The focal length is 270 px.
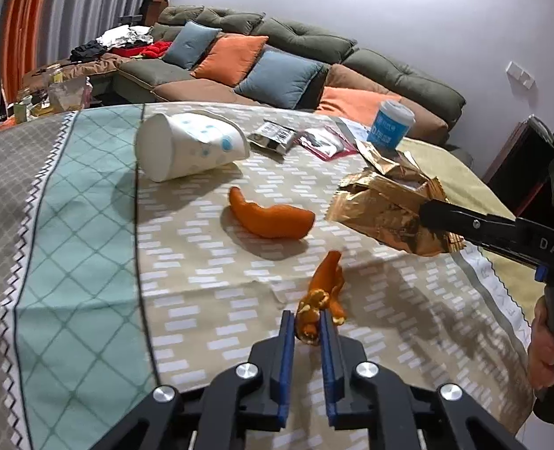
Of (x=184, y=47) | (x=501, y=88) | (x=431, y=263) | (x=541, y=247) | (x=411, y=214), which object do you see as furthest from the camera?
(x=184, y=47)

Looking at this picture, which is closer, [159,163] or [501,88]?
[159,163]

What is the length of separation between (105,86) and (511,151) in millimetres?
2633

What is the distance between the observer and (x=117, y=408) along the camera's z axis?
0.08 m

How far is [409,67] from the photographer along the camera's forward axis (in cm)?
117.9

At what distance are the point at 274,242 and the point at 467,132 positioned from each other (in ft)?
5.09

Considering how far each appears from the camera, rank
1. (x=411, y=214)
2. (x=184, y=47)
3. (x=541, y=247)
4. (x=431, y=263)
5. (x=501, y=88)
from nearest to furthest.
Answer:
(x=541, y=247)
(x=411, y=214)
(x=431, y=263)
(x=501, y=88)
(x=184, y=47)

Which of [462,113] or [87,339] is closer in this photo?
[87,339]

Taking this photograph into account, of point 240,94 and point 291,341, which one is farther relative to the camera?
point 240,94

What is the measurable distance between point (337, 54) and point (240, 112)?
1.33m

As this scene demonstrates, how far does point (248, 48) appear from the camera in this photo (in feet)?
4.63

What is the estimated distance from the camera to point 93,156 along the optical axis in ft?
0.63

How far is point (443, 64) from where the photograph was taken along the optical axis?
44.13 inches

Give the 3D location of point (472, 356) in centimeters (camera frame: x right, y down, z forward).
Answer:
(14.5, 9.7, 14.8)

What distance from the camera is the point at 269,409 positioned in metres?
0.06

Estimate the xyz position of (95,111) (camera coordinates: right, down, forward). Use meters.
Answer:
(-0.204, -0.129, 0.234)

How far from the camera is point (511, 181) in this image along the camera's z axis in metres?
0.99

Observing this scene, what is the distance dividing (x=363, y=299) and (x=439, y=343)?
0.218ft

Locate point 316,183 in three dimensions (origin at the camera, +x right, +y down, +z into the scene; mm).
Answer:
(37, -39, 253)

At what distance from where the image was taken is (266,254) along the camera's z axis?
0.17 metres

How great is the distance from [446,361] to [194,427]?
0.17 metres

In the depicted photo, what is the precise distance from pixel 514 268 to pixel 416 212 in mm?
255

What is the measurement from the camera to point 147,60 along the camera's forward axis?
160.6 centimetres
